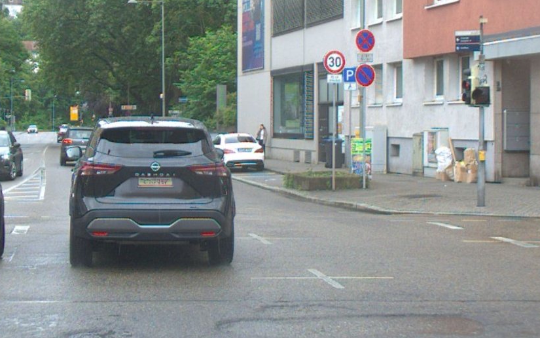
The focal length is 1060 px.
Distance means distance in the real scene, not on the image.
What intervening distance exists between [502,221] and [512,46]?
987 centimetres

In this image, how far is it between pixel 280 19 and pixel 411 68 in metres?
15.7

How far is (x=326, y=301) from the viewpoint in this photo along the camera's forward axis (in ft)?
30.4

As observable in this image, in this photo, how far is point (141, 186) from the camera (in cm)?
1066

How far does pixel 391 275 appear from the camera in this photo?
10812 millimetres

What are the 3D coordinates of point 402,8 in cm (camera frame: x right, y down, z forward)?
(454, -530, 3682)

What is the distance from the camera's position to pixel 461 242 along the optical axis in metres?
14.4

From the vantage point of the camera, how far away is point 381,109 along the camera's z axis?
37.3 m

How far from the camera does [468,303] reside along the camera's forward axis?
9.39 metres

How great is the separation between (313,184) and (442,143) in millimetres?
5532

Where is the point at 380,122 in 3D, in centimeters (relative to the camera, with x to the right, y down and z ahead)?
(385, -154, 3741)

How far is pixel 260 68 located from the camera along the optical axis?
173 feet

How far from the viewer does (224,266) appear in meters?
11.1

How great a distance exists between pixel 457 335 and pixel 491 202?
52.0ft

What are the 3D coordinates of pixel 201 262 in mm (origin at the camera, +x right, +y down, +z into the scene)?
(-711, 926, 11049)

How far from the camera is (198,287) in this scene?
33.0 ft

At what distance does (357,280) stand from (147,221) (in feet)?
7.08
